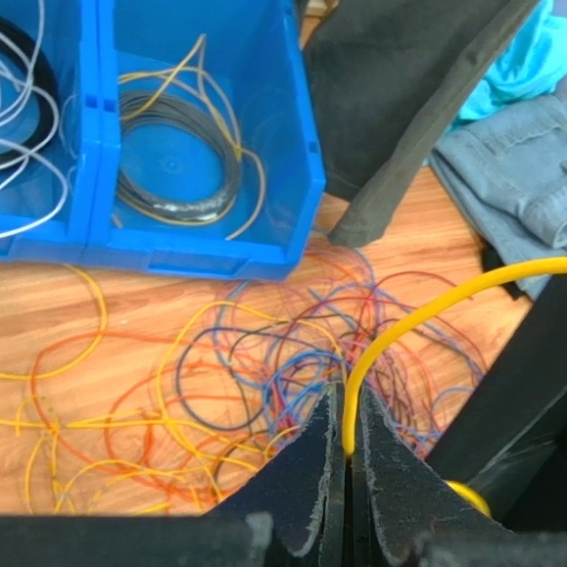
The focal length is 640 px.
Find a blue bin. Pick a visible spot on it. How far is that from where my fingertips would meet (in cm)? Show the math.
Where the fingertips would meet: pixel (349, 406), depth ~ 14.9 cm
Blue bin: pixel (223, 4), depth ~ 53.2 cm
Forward = object depth - fingertip depth = 53.2 - 14.9 = 38.3 cm
Right of the fingertips ~ -10.8 cm
Down from the fingertips ~ -28.9 cm
Distance = sqrt(forward**2 + right**2 + down**2) = sqrt(38.3**2 + (-10.8)**2 + (-28.9)**2) = 49.2 cm
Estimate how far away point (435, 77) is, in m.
0.443
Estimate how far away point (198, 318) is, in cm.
48.5
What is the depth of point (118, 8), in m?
0.504
